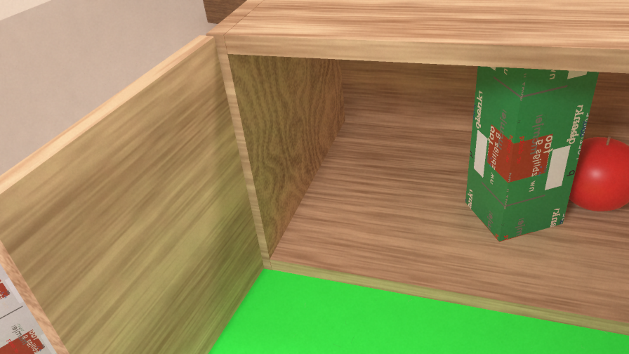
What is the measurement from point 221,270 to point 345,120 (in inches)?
14.57

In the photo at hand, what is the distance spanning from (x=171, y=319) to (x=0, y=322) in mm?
123

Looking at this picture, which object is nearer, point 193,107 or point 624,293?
point 193,107

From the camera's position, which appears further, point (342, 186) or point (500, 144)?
point (342, 186)

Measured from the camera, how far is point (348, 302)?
1.767ft

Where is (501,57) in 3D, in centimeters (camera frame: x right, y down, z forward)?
(12.9, -8.2, 36.6)

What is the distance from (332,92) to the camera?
72.2 cm

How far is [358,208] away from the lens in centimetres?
63.1

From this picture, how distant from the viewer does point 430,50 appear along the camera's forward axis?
380 mm

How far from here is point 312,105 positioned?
25.64 inches

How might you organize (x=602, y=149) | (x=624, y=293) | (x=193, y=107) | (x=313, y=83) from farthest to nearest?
(x=313, y=83) > (x=602, y=149) > (x=624, y=293) > (x=193, y=107)

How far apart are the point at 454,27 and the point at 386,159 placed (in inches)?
12.82

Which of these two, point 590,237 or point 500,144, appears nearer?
point 500,144

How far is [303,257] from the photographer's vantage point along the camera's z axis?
1.882 feet

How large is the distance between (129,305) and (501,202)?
364mm

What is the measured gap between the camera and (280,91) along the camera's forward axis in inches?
21.68

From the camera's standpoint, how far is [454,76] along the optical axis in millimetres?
702

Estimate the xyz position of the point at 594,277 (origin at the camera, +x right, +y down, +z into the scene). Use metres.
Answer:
(0.272, 0.097, 0.514)

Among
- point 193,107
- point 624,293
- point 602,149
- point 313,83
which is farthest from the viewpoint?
point 313,83

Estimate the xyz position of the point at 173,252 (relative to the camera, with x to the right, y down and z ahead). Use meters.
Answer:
(-0.113, 0.060, 0.425)

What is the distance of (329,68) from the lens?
698 mm

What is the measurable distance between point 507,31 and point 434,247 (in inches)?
10.23

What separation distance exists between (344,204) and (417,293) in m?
0.15
